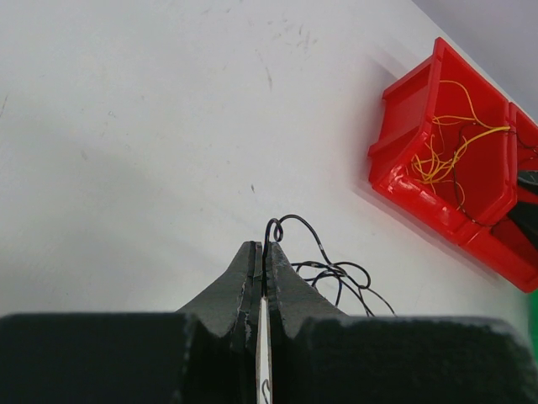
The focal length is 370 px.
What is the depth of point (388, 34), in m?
0.483
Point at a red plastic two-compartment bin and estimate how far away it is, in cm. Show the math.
Position in the image: (423, 97)
Edges: (384, 91), (510, 208)
Size in pixels = √((510 - 384)² + (208 - 91)²) = 172 px
Actual size ≈ 18.1 cm
Depth = focal length × actual size / size in pixels = 370 × 18.1 / 172 = 38.9 cm
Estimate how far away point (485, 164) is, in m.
0.383
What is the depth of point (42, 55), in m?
0.260
